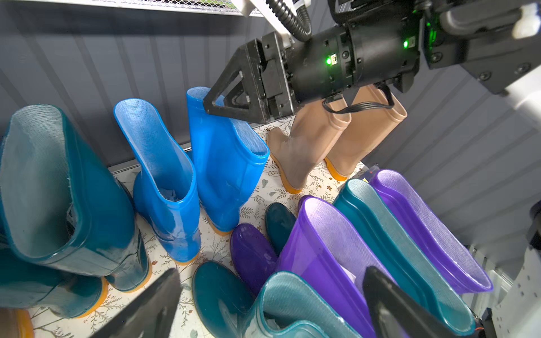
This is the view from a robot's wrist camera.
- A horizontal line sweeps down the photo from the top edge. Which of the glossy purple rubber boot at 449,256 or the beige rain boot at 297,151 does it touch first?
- the beige rain boot
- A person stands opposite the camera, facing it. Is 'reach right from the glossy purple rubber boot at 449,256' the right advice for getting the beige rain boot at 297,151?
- yes
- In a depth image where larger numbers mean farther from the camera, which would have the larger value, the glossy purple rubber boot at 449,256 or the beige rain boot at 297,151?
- the beige rain boot
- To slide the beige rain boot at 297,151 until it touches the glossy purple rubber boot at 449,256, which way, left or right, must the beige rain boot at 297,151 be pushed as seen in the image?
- right
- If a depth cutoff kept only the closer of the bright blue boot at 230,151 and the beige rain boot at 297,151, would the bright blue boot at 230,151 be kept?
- yes
